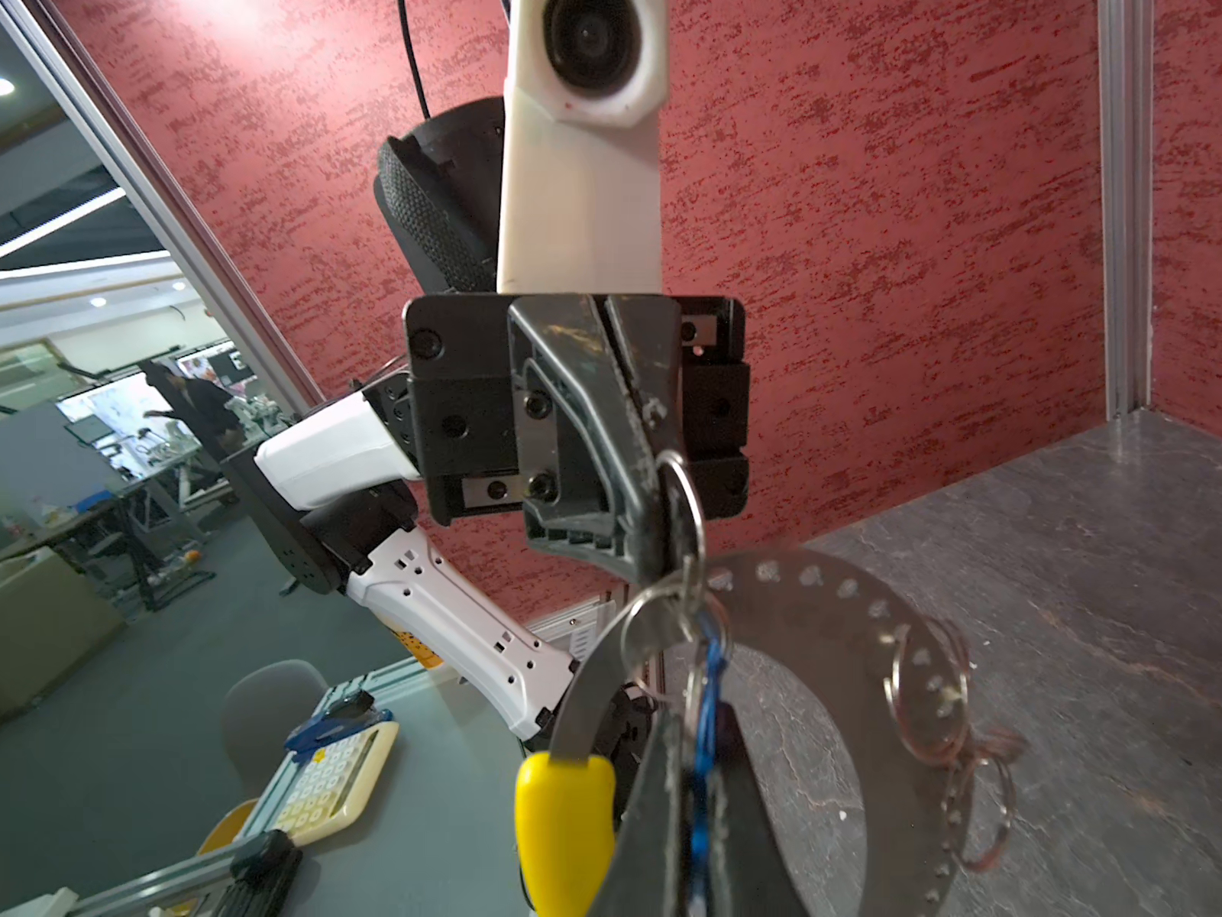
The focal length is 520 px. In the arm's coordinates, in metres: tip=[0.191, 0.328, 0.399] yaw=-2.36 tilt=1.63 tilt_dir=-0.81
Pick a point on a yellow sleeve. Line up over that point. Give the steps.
Yellow sleeve: at (565, 826)
Going straight down, the gripper lands at: (679, 739)
Gap right in the image ~ -0.021 m
Gap up in the image ~ -0.010 m
Image right, in the arm's axes = (cos(yaw), sin(yaw)) = (cos(-2.36), sin(-2.36)) = (-0.710, -0.704)
Image up, in the arm's axes = (-sin(yaw), cos(yaw)) = (0.704, -0.710)
Move = gap right * image right + gap up * image up = -0.021 * (-0.710, -0.704) + (-0.010) * (0.704, -0.710) = (0.008, 0.022) m
New position = tip + move = (0.191, 0.328) + (0.008, 0.022) = (0.199, 0.350) m
Distance to move = sqrt(0.008**2 + 0.022**2) = 0.023 m
Lined up before the move (within 0.02 m)? 0.023 >= 0.02, so no
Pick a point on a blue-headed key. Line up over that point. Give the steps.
Blue-headed key: at (706, 715)
Going straight down, the gripper lands at: (679, 739)
Gap right in the image ~ 0.009 m
Gap up in the image ~ -0.006 m, ignoring height (the point only appears above the landing spot because of the viewpoint)
Image right, in the arm's axes = (cos(yaw), sin(yaw)) = (cos(-2.36), sin(-2.36)) = (-0.710, -0.704)
Image up, in the arm's axes = (-sin(yaw), cos(yaw)) = (0.704, -0.710)
Move = gap right * image right + gap up * image up = 0.009 * (-0.710, -0.704) + (-0.006) * (0.704, -0.710) = (-0.011, -0.002) m
New position = tip + move = (0.191, 0.328) + (-0.011, -0.002) = (0.180, 0.326) m
Distance to move = sqrt((-0.011)**2 + (-0.002)**2) = 0.011 m
Lined up before the move (within 0.02 m)? 0.011 < 0.02, so yes
